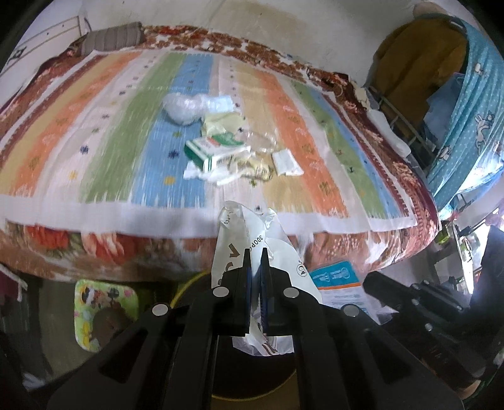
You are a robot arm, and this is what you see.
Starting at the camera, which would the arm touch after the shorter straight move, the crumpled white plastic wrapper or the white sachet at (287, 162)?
The crumpled white plastic wrapper.
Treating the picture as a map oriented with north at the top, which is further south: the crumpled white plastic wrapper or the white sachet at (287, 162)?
The crumpled white plastic wrapper.
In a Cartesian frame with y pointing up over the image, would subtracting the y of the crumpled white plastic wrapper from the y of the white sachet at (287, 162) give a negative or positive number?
Positive.
